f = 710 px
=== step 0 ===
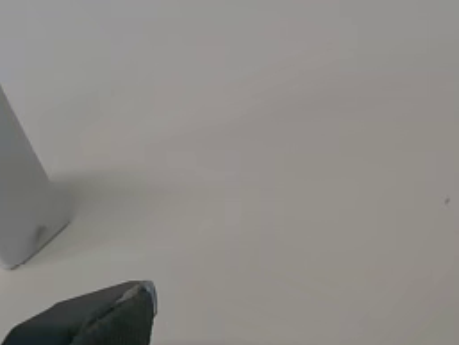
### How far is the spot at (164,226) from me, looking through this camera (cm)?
14.8 cm

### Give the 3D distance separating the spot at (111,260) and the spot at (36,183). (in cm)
2.1 cm

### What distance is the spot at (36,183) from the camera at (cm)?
14.6 cm

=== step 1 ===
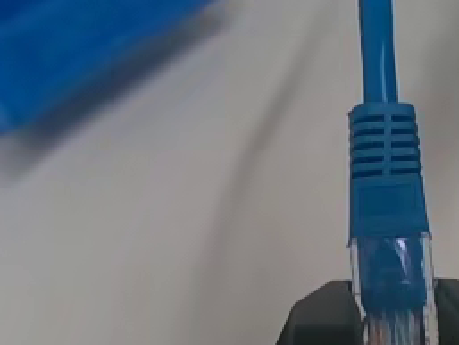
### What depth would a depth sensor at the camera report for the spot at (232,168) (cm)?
25.8 cm

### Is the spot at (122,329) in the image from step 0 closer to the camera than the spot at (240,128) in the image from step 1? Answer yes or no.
yes

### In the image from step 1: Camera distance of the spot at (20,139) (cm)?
26.6 cm

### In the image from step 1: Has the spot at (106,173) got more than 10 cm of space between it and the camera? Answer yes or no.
yes

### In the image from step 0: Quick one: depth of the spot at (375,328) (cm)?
11.7 cm

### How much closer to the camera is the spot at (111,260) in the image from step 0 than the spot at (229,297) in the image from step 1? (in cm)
7.5 cm

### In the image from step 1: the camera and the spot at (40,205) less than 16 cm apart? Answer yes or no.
no

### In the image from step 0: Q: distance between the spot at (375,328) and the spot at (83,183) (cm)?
7.5 cm

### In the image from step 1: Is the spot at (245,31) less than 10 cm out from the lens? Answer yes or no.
no

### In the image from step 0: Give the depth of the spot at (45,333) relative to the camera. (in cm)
7.5 cm

